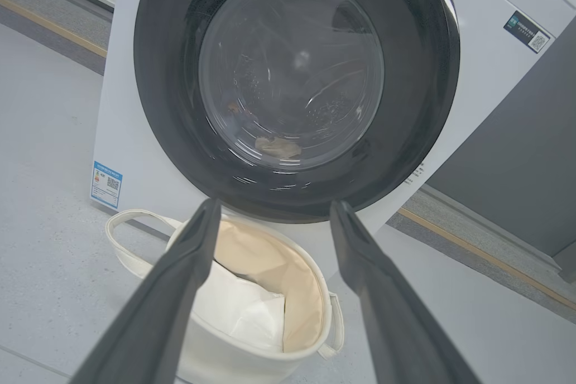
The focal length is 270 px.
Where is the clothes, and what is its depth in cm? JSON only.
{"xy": [277, 147], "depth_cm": 57.4}
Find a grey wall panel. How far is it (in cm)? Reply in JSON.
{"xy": [558, 144], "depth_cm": 137.3}
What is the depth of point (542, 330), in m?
1.32
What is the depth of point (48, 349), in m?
0.44
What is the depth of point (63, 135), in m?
0.83
